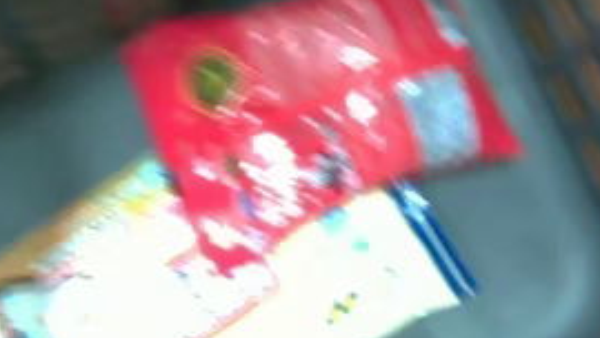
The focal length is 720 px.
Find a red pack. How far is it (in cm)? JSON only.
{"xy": [318, 98], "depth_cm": 31.1}
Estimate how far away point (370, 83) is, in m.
0.313
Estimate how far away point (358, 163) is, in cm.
31.0
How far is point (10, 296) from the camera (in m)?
0.297
